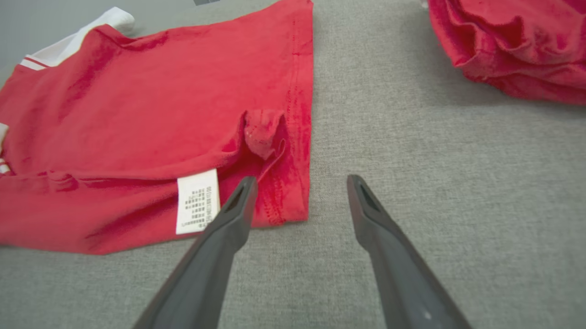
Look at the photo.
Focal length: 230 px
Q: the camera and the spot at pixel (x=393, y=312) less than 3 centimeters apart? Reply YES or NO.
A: NO
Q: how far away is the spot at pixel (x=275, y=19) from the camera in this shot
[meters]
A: Approximately 0.223 meters.
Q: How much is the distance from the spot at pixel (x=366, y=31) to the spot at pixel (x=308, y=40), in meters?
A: About 0.057 meters.
